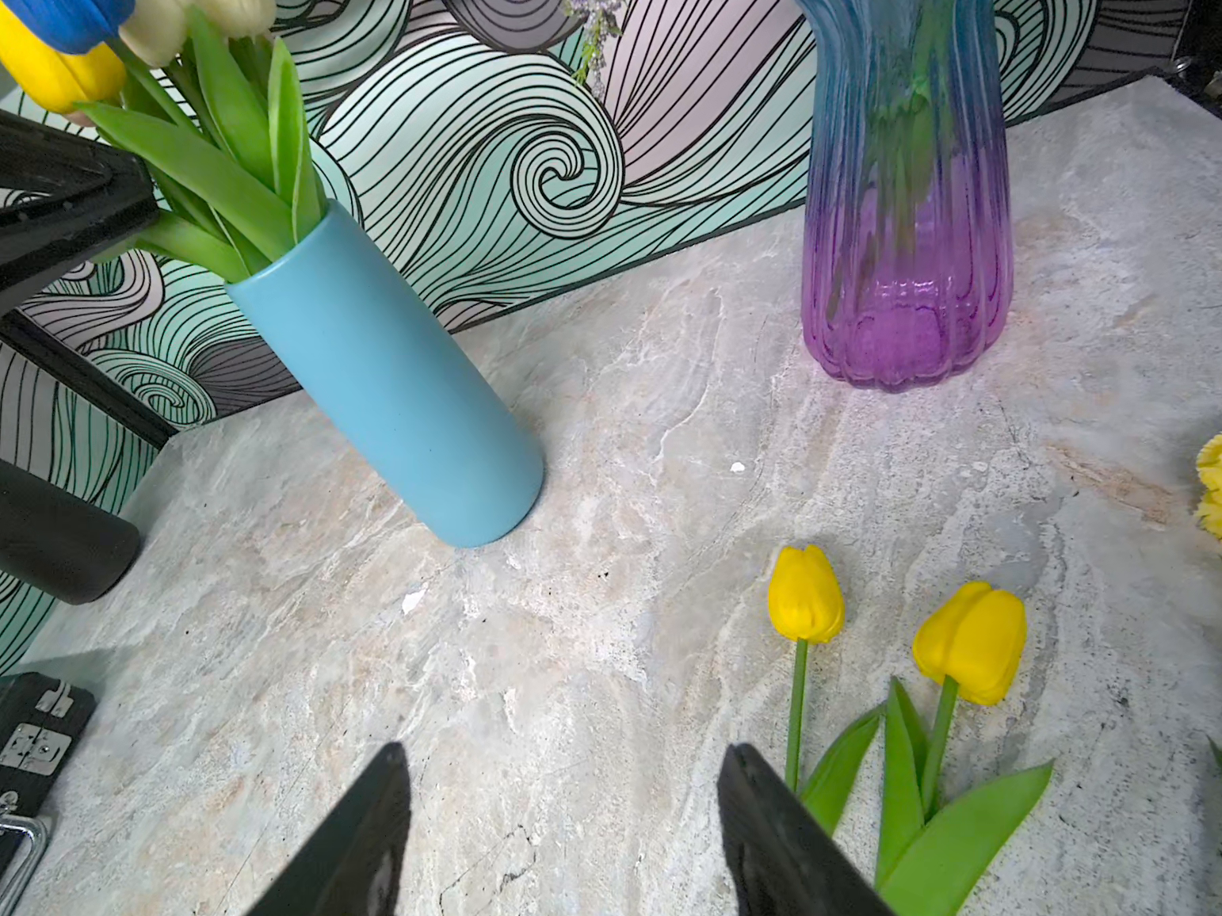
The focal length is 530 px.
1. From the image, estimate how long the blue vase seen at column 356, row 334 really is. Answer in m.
0.21 meters end to end.
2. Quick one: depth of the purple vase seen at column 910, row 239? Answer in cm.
The depth is 26 centimeters.
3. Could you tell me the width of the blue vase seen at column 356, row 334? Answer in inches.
roughly 3 inches
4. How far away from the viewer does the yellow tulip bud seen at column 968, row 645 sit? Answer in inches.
Its depth is about 9 inches.
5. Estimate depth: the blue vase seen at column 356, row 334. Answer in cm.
Around 28 centimeters.
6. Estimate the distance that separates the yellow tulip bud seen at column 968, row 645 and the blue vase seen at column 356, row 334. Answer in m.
Roughly 0.31 meters in a straight line.
